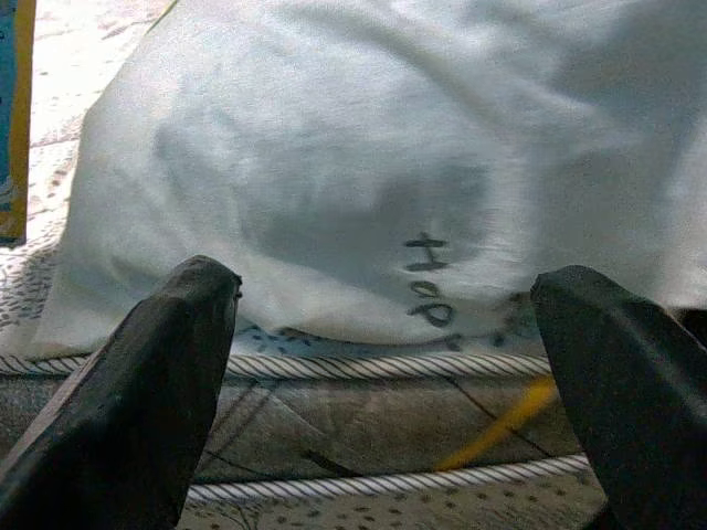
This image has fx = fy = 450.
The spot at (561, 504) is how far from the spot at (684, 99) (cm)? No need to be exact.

around 23 centimeters

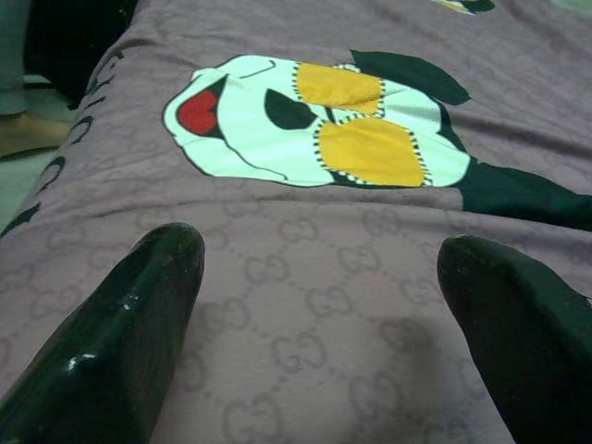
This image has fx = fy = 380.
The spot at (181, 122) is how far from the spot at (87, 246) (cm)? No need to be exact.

around 11 centimeters

